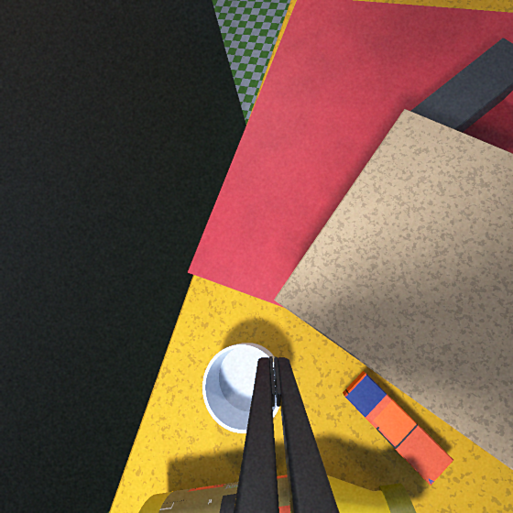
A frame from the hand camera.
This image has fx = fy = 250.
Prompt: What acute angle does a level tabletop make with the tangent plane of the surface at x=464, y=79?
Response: 0 degrees

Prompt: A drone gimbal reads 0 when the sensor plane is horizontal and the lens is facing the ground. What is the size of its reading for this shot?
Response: 15 degrees

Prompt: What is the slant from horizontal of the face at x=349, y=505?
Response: 61 degrees

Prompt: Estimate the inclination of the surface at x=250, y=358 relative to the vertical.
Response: 90 degrees

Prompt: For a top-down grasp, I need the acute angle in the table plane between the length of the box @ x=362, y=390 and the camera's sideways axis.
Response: 45 degrees

